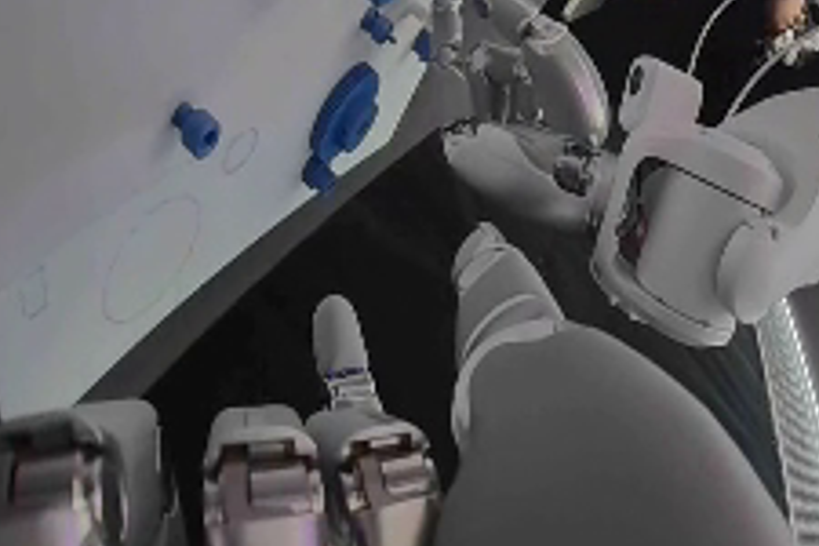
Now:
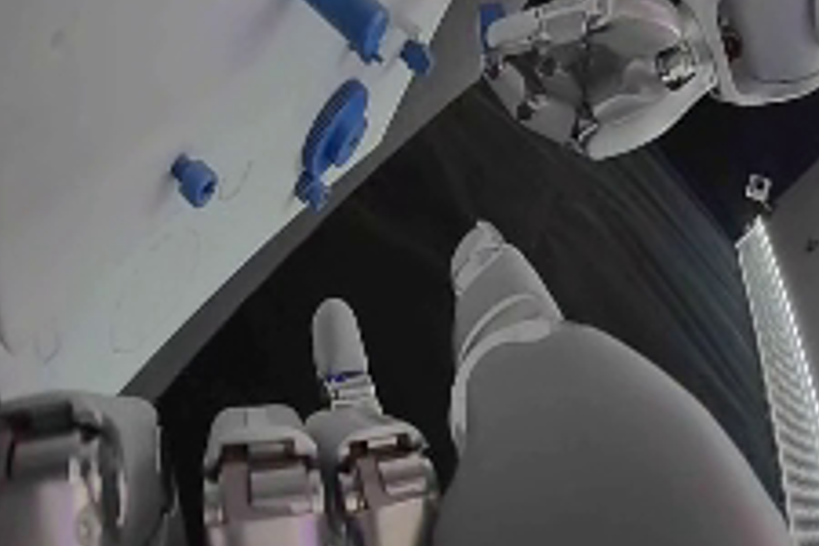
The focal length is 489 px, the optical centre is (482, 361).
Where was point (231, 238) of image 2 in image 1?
[234, 215]
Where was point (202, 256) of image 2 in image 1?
[203, 230]
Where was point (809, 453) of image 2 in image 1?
[813, 468]
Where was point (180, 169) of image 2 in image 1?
[182, 117]
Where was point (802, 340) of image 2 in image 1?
[808, 365]
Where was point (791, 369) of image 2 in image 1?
[797, 394]
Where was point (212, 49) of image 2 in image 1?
out of view
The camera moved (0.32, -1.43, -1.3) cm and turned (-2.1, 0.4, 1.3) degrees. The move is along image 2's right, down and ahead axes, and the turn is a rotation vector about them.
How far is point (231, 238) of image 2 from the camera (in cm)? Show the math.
Match in image 1: (234, 215)
Lens distortion: too large to triangulate
Depth by eye: about 26.9 cm
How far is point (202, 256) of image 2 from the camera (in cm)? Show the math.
Match in image 1: (203, 230)
Lens distortion: too large to triangulate
Depth by eye: about 24.2 cm
